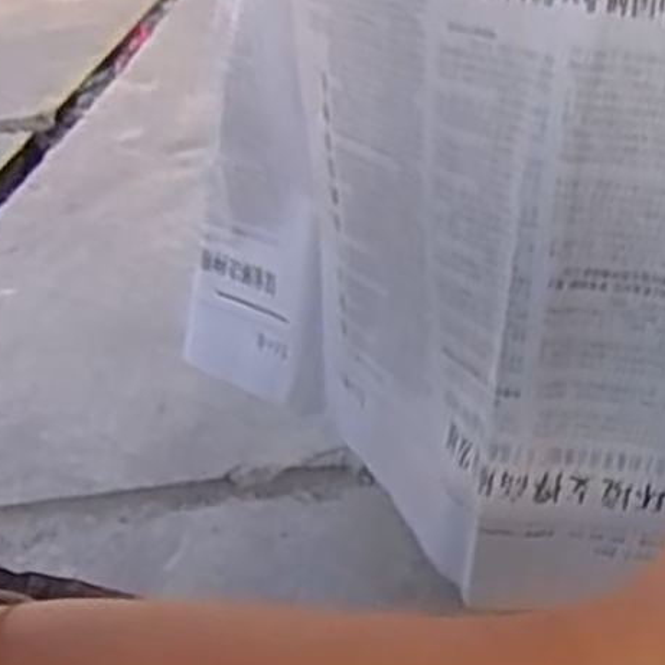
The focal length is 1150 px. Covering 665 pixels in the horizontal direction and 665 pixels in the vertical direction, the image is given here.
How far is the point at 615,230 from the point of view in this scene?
1.284 ft

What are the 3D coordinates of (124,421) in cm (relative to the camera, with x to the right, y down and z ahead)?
(-20.2, 8.9, 115.1)

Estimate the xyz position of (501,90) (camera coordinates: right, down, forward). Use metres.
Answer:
(0.060, -0.084, 0.411)

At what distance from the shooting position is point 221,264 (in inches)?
26.63

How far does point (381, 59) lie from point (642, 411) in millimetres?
179

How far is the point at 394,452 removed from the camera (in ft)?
1.809

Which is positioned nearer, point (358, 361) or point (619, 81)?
point (619, 81)

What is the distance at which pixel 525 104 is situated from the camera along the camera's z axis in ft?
1.301

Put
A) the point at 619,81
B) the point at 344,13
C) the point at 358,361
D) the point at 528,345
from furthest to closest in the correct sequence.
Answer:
the point at 358,361, the point at 344,13, the point at 528,345, the point at 619,81

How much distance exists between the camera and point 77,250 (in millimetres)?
1547

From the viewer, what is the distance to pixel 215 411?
3.664 ft

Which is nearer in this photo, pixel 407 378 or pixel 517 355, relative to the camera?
pixel 517 355

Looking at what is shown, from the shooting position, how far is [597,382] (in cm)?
41.7

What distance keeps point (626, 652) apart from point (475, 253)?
199 millimetres

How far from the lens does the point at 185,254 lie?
4.789 feet

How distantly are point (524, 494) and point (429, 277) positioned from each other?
0.100m

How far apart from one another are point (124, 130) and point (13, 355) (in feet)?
2.542

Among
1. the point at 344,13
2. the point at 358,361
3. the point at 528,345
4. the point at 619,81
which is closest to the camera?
the point at 619,81

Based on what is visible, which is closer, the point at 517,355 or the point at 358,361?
the point at 517,355

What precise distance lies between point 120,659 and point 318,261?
326 millimetres

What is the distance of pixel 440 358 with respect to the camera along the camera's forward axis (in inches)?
19.03

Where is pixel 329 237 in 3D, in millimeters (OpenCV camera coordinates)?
(-1, -45, 571)

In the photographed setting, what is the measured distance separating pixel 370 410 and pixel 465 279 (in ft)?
0.452
